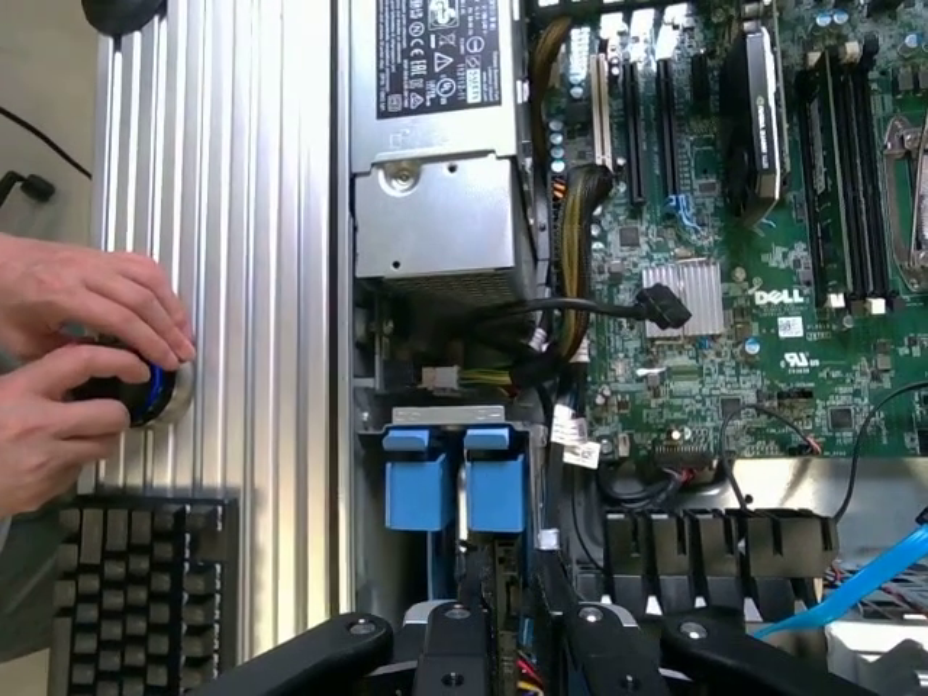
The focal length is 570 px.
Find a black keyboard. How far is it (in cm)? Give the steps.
Position in the image: (147, 601)
Endpoints: (54, 594), (236, 600)
Span in the image = √((236 − 54)² + (600 − 594)²) = 182 px
Physical span ≈ 12.5 cm
Depth = focal length × physical span / span in the image = 570 × 12.5 / 182 = 39.1 cm
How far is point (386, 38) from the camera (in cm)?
23.0
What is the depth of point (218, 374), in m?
0.420
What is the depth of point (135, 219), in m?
0.447
